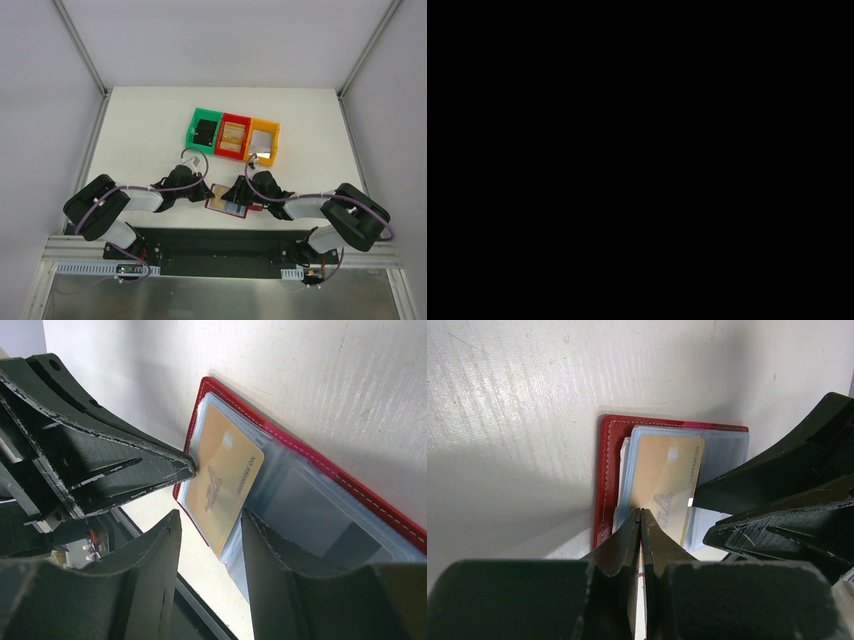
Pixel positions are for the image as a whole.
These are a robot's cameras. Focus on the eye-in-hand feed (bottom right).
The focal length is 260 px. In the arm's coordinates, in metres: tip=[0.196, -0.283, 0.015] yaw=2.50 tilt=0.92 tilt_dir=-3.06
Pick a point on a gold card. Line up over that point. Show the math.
Gold card: pixel (668, 483)
Going straight down, the gripper lands at: (630, 510)
Error right in the image ≈ 0.025 m
Error up in the image ≈ 0.012 m
Image right, in the arm's axes = (cos(yaw), sin(yaw)) = (cos(2.50), sin(2.50)) = (-0.801, 0.598)
Image up, in the arm's axes = (-sin(yaw), cos(yaw)) = (-0.598, -0.801)
Move = error right × image right + error up × image up = 0.025 × (-0.801, 0.598) + 0.012 × (-0.598, -0.801) = (-0.027, 0.005) m
Target = tip + move = (0.196, -0.283) + (-0.027, 0.005) = (0.169, -0.278) m
Length of the move = √((-0.027)² + 0.005²) = 0.027 m
Already lined up (within 0.02 m)? 0.027 ≥ 0.02, so no
